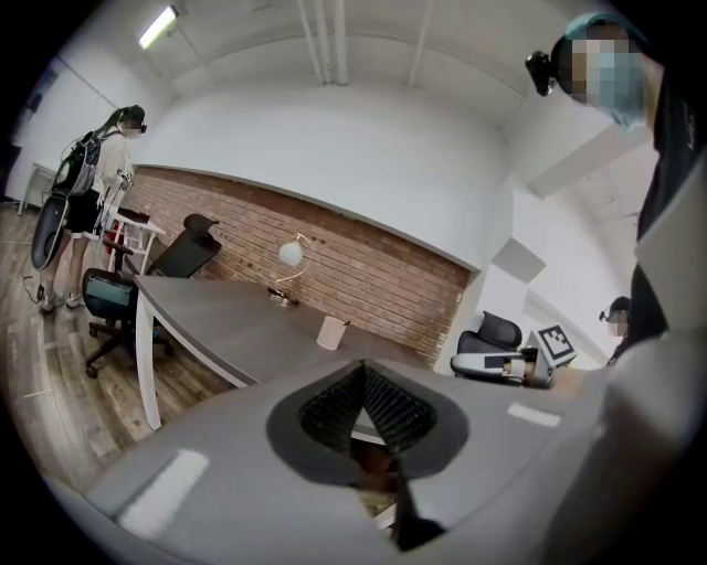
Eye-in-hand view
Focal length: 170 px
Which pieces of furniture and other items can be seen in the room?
There is a grey desk, a lamp, a small pale container, office chairs and a white stand in view.

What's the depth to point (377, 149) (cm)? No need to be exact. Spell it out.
One hundred one centimetres.

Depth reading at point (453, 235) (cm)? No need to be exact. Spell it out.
Ninety-eight centimetres.

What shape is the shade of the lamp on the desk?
The lamp's shade is rounded, like a globe.

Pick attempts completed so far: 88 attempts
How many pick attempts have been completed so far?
88 attempts

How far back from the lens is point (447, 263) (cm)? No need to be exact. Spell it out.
One hundred ten centimetres.

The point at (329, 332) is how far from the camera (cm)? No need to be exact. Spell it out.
Fifty-nine centimetres.

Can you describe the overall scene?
This is a wide, fisheye view of an indoor room with a wood-look floor and a wall that is part brick and part white. A grey desk stands near the wall with a lamp and a small container on it, and there are office chairs nearby. Several people are around the room, including one wearing a backpack on the left and one in a face mask on the right.

